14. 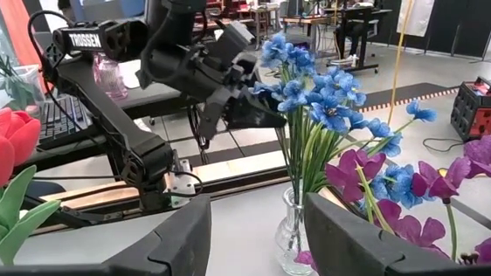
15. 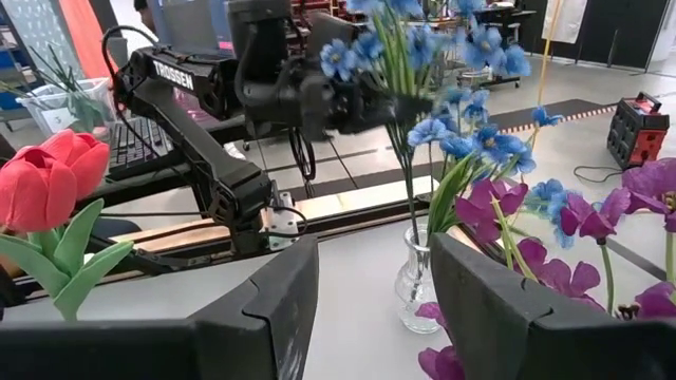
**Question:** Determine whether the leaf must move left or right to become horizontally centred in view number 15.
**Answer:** right

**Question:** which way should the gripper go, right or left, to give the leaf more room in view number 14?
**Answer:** right

